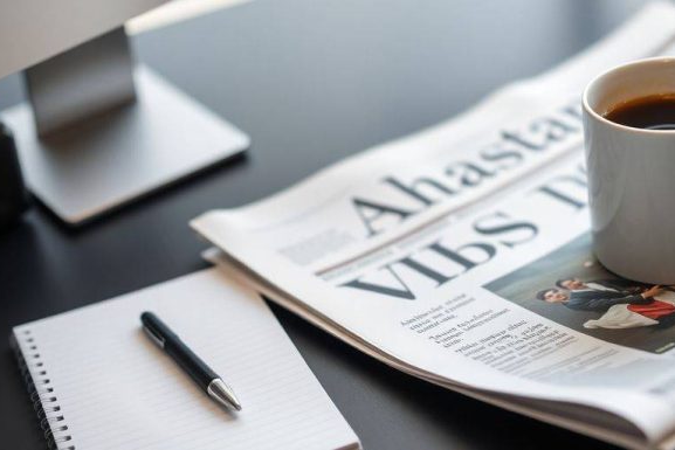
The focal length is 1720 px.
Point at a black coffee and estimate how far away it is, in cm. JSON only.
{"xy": [672, 111], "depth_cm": 91.9}
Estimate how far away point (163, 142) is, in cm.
108.9
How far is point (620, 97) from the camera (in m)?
0.93
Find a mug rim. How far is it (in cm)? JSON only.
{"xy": [673, 61], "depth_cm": 92.8}
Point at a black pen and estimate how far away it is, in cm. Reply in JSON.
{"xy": [188, 361], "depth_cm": 91.0}
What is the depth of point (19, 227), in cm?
104.5
